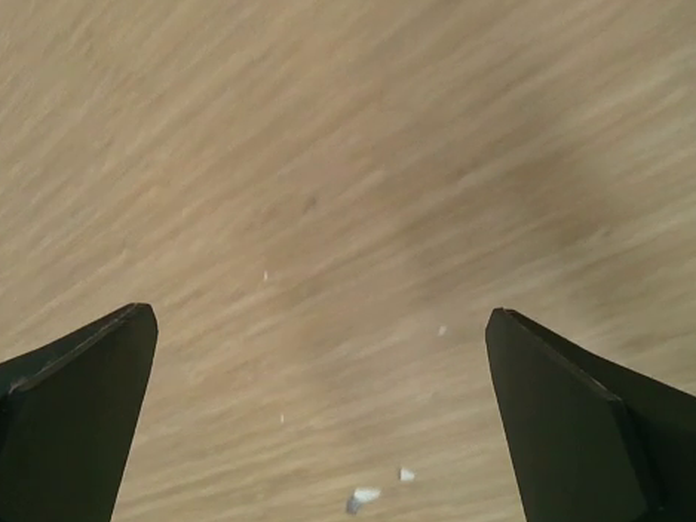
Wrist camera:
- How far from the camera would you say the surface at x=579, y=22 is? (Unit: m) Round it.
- 0.23 metres.
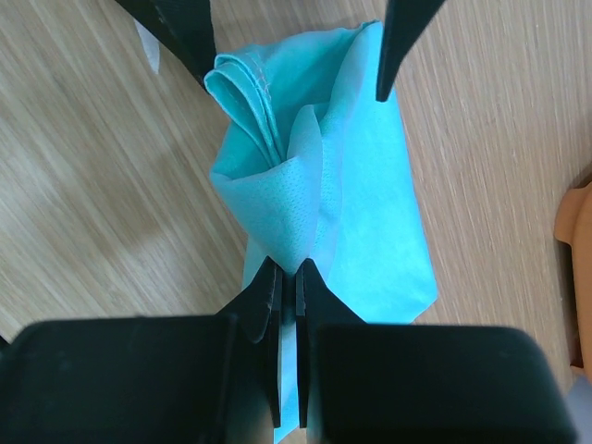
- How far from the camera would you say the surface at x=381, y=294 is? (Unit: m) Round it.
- 0.29 metres.
